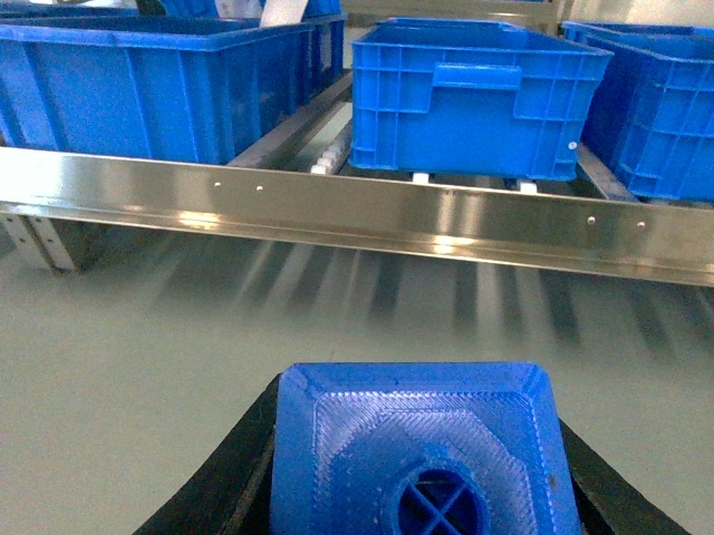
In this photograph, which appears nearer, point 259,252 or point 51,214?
point 51,214

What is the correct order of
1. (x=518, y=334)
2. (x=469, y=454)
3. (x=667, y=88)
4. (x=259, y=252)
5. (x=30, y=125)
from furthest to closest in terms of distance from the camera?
(x=259, y=252)
(x=518, y=334)
(x=30, y=125)
(x=667, y=88)
(x=469, y=454)

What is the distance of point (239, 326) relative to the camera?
89.9 centimetres

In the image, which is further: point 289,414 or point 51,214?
point 51,214

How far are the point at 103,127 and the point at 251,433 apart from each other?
2.201 feet

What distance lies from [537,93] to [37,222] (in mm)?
959

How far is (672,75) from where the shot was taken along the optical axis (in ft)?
1.72

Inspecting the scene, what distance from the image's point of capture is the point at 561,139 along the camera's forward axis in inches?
23.94

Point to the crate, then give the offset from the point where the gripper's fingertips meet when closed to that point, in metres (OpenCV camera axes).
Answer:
(474, 100), offset (0.133, -0.259, 0.486)

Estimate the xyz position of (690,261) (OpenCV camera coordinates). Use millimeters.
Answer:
(417, -25, 577)

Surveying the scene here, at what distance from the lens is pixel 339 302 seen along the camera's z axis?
3.117 feet

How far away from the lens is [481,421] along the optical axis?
0.214 ft

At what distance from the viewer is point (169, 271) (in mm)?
1024

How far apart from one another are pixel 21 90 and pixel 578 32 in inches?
43.66

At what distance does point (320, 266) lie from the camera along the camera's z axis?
1.04m

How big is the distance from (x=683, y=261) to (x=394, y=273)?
565 mm

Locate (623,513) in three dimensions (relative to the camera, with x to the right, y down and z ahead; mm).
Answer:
(35, 32, 60)

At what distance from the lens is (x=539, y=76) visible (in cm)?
56.2
